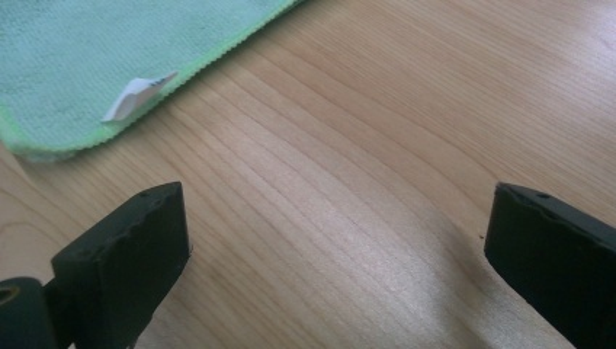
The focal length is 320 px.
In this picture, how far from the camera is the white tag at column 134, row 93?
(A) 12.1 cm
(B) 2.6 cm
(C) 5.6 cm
A
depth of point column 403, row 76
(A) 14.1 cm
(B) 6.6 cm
A
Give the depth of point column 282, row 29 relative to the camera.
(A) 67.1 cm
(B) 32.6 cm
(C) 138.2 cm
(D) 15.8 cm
D
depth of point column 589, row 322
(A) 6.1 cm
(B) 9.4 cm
A
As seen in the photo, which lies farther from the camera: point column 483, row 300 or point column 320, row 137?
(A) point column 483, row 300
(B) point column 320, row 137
B
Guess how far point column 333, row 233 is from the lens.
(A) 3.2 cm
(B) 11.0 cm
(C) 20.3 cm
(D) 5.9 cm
B
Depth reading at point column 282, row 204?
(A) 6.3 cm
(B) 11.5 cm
B
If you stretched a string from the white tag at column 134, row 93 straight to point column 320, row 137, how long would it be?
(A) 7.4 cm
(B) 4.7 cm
A
